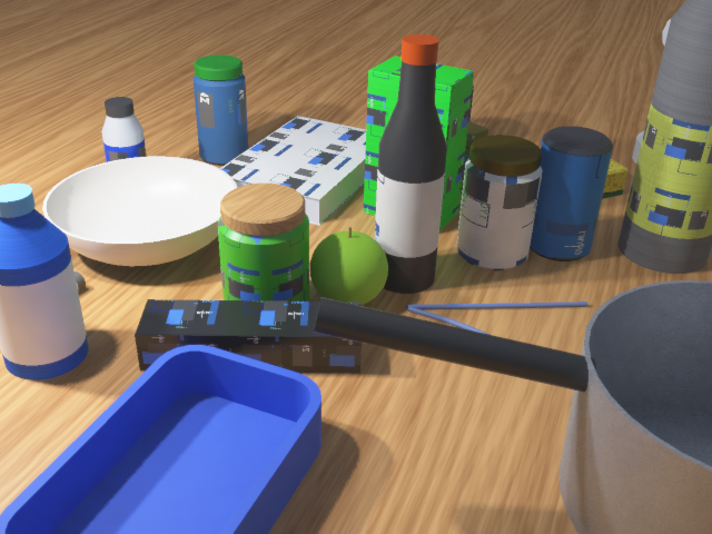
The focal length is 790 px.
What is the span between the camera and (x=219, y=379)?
1.974ft

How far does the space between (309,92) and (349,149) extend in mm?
290

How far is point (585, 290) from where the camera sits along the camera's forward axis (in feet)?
2.491

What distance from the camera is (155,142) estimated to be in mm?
1028

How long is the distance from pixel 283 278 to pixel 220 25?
986 mm

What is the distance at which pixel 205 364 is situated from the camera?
59.9 cm

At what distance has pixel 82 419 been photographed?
59.1cm

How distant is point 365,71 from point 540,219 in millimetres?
594

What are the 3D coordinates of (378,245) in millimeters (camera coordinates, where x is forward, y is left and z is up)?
(712, -20, 20)

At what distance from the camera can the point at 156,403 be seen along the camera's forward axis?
0.582m

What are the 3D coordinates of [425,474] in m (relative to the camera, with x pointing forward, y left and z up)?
(0.555, -0.049, -0.145)

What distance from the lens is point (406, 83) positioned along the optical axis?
2.157 ft

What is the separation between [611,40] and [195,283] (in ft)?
3.457

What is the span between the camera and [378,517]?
0.522 m

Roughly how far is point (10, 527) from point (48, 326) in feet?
0.609

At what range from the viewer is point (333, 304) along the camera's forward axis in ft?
1.564

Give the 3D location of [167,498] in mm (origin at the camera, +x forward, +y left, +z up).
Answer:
(526, 126, -155)

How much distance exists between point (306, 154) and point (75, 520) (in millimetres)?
533
